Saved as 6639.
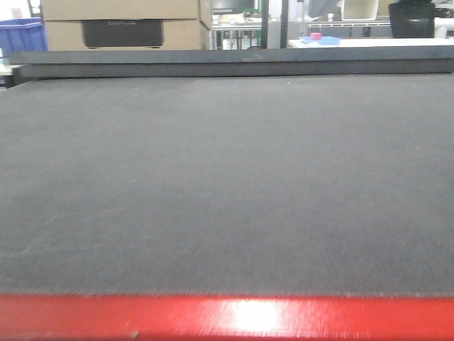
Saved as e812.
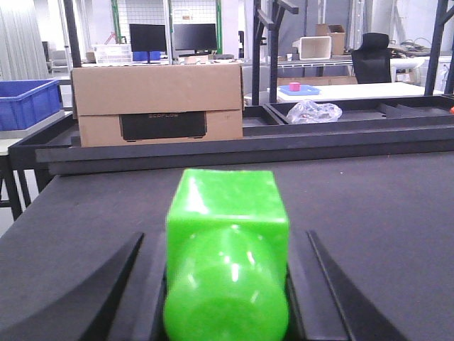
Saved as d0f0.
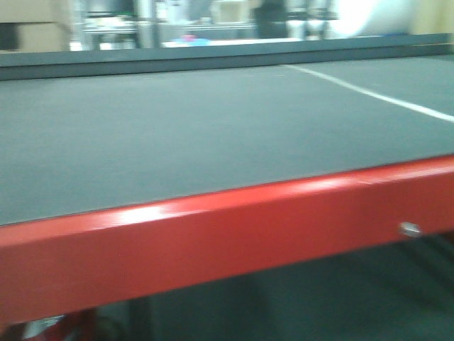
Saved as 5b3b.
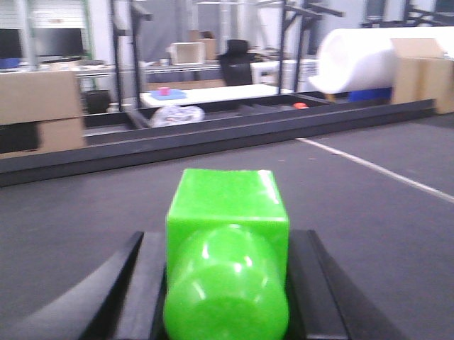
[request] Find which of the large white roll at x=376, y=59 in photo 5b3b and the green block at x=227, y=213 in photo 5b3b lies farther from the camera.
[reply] The large white roll, it's more distant.
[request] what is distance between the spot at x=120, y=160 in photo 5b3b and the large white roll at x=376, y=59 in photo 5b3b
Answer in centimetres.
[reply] Somewhere around 147.1 cm.
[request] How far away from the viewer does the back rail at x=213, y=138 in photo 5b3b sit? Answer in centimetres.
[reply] I'd estimate 112.1 cm.
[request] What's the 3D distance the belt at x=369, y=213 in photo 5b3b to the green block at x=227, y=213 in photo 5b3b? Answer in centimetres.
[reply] roughly 73.4 cm
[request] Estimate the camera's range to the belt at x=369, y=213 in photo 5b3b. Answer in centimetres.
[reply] Roughly 75.7 cm.
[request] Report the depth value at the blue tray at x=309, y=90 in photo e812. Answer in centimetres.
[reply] Somewhere near 235.5 cm.
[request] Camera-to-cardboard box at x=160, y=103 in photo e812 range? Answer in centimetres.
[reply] Maybe 97.0 cm.
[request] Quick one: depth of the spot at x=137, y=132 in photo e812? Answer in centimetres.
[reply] It's about 98.7 cm away.
